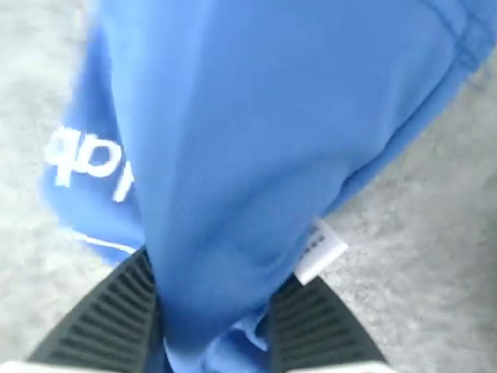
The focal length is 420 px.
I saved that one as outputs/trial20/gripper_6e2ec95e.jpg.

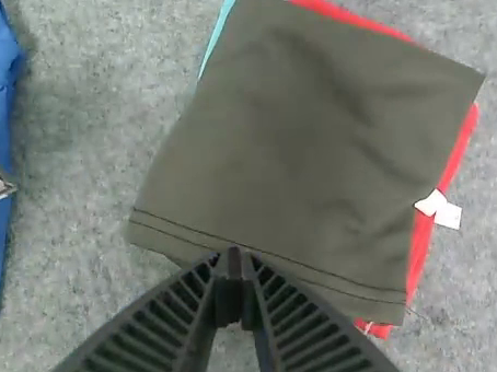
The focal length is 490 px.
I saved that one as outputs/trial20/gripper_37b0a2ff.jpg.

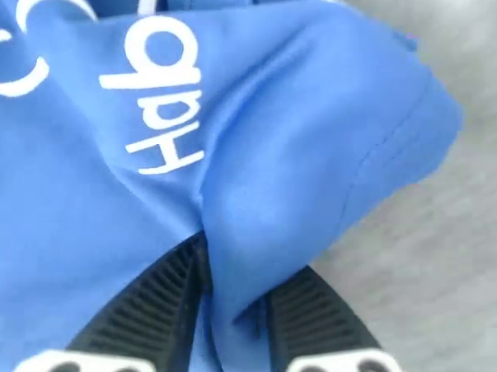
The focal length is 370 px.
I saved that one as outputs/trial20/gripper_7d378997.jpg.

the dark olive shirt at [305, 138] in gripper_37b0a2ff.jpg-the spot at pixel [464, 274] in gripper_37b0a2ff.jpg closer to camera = The dark olive shirt at [305, 138] in gripper_37b0a2ff.jpg
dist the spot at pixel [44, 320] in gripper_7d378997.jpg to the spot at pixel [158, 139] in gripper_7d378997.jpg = 99 mm
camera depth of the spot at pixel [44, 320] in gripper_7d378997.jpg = 164 mm
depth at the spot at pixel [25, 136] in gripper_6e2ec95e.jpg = 198 mm
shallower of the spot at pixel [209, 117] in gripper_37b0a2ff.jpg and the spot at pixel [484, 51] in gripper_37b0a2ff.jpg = The spot at pixel [209, 117] in gripper_37b0a2ff.jpg
